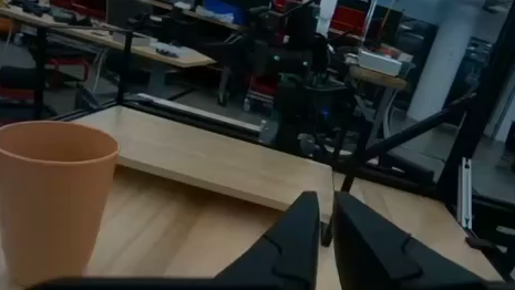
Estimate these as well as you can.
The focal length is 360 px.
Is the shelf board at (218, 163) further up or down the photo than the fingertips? up
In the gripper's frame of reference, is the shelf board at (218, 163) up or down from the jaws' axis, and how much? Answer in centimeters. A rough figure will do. down by 14
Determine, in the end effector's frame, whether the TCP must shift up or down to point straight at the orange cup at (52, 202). down
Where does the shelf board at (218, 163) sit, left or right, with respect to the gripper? left
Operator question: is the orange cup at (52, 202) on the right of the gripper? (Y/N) N
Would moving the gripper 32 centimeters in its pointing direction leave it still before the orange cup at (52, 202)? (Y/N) N
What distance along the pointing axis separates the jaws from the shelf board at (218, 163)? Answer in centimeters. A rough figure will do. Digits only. 39
